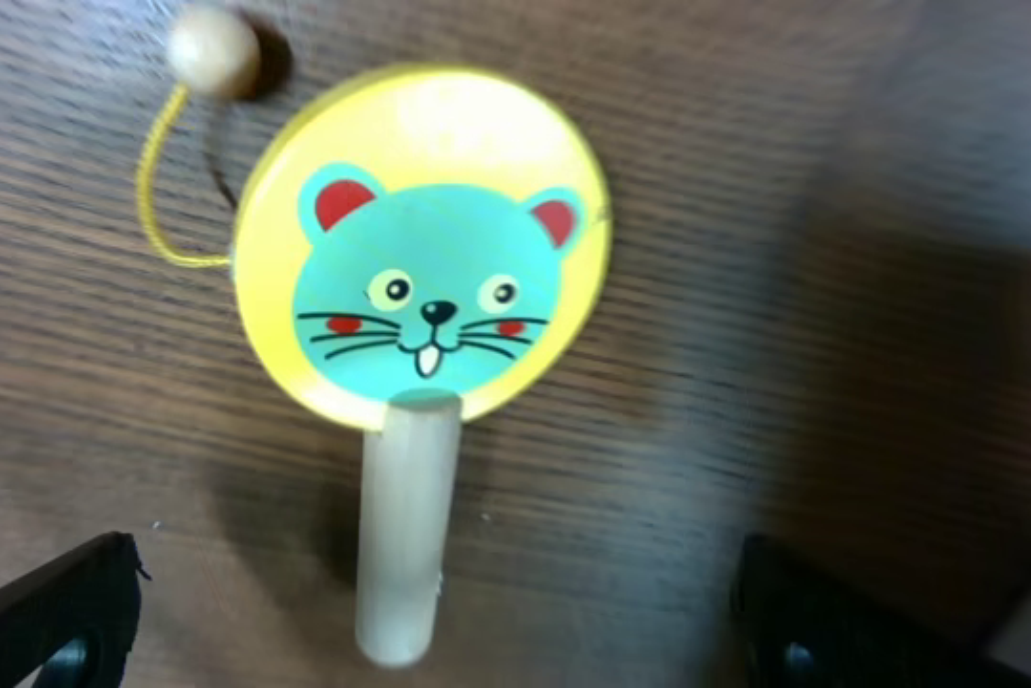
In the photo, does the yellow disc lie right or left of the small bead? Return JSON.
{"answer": "right"}
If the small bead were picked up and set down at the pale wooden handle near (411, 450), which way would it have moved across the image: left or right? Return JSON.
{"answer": "right"}
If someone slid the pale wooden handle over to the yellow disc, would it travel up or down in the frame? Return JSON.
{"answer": "up"}
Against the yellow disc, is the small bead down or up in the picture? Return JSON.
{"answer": "up"}
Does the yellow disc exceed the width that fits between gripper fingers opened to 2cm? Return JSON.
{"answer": true}
